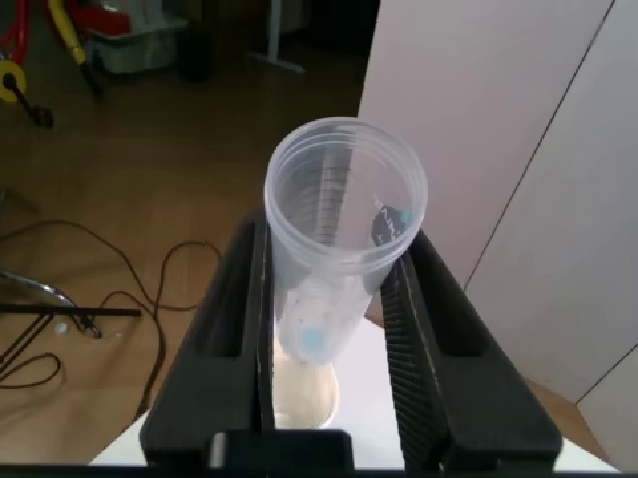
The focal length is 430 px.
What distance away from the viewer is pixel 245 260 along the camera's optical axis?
0.329 feet

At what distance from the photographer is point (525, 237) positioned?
107.6cm

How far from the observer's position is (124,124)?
7.494 feet

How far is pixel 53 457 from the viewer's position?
1.006 m

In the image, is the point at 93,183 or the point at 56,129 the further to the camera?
the point at 56,129

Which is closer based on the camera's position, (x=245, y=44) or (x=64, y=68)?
(x=64, y=68)

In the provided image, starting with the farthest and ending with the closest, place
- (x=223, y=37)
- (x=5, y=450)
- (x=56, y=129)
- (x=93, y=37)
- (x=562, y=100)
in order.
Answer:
(x=223, y=37) → (x=93, y=37) → (x=56, y=129) → (x=5, y=450) → (x=562, y=100)

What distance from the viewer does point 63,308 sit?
107.6cm

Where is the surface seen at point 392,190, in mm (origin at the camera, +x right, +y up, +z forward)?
(18, 12, 107)

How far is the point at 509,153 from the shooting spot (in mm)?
985

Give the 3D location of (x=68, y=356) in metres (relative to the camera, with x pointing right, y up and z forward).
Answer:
(-0.741, -0.348, 1.205)

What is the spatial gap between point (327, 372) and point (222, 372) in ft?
0.858

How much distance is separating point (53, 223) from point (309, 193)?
186.8cm

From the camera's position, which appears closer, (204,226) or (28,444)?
(28,444)

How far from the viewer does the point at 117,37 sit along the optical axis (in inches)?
103.72

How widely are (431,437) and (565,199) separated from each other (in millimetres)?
1052

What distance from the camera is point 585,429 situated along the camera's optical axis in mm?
1228

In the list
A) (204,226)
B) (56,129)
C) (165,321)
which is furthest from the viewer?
(56,129)

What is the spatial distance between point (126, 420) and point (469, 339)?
124.7 centimetres

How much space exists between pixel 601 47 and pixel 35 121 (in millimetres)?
2455

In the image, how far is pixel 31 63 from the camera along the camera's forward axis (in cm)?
273.3

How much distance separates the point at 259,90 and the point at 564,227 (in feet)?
7.221

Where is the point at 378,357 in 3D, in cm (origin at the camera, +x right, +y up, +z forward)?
(5.9, -12.1, 44.3)
